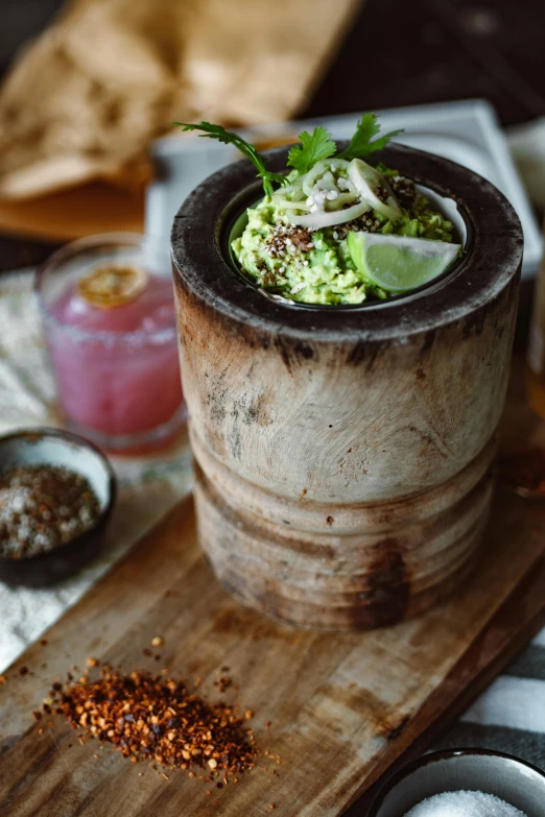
The breadth of the lime wedge is about 21 millimetres.
Measured end to end, the drinking glass is approximately 111 millimetres.
The span of the wooden barrel container from edge to edge is 119 millimetres.
Judging from the image, the chili flake pile at [159, 722] is about 87 millimetres long.
End to end, the wooden barrel container spans about 187 millimetres.
